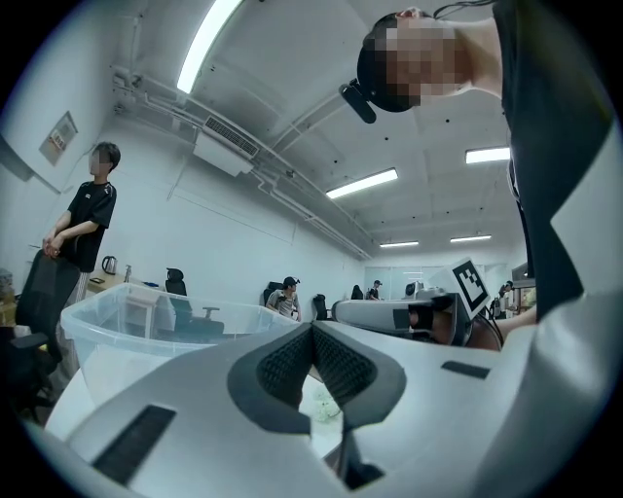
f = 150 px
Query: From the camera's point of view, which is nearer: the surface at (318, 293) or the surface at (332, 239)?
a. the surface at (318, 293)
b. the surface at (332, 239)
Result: a
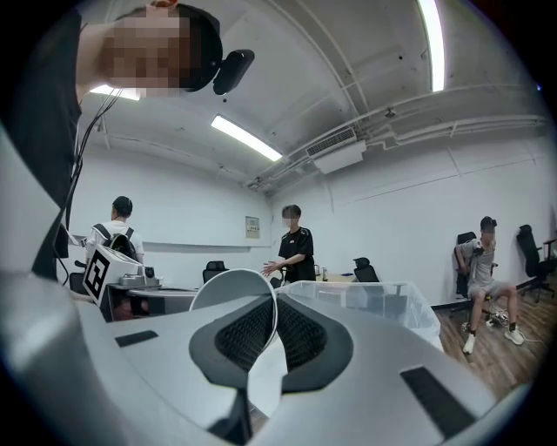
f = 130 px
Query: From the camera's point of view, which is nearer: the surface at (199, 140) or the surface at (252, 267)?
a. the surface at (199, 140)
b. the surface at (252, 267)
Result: a
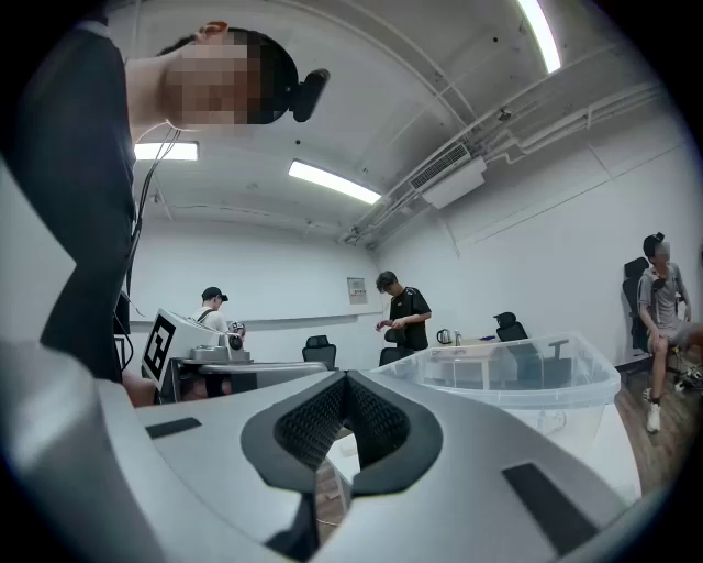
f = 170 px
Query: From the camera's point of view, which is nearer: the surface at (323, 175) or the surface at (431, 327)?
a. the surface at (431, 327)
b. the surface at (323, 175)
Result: b
